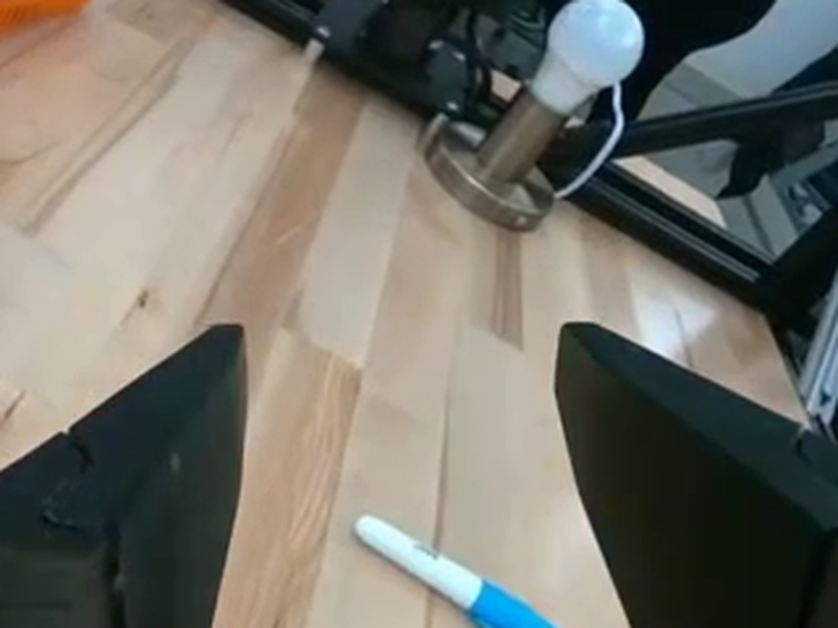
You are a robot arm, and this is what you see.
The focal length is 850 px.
**Question:** How far would the fingers have to move in a straight line to touch the marker at [498, 613]? Use millimeters. No need to be exact.
**Answer:** 243 mm

